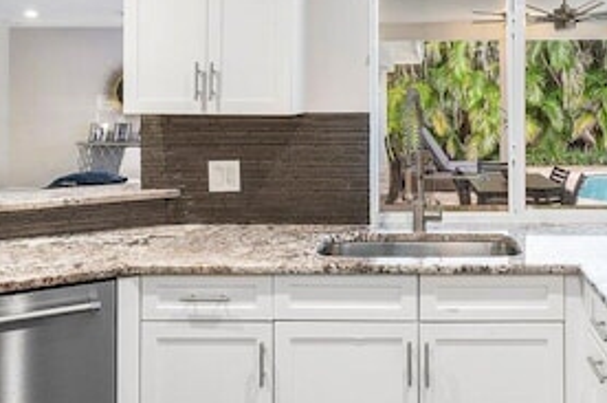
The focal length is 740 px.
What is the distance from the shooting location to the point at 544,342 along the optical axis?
7.29 ft

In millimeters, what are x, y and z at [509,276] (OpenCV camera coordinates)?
(629, 228, 2222)

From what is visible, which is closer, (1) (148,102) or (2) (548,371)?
(2) (548,371)

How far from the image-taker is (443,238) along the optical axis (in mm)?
2709

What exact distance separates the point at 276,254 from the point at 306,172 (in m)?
0.59

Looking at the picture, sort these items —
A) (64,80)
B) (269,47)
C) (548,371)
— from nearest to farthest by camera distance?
(548,371) < (269,47) < (64,80)

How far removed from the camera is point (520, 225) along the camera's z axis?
2879mm

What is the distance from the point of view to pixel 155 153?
10.0 feet

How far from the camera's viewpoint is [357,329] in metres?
2.31

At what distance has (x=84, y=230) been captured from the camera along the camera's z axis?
2.94 meters

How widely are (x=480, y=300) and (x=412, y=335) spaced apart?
0.76 feet

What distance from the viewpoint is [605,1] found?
9.06ft

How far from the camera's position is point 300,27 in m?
2.73

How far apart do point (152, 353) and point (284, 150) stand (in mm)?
933

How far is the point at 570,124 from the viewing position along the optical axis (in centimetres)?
287

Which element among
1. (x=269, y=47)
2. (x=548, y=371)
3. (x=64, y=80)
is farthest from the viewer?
(x=64, y=80)

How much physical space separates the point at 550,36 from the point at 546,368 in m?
1.34

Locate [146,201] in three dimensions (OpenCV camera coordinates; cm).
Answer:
(-59, -1, 301)

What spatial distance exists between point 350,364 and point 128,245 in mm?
875

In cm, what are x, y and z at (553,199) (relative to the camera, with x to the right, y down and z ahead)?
(102, 0, 291)

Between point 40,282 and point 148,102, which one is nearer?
point 40,282

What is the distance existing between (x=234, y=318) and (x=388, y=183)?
0.93 m
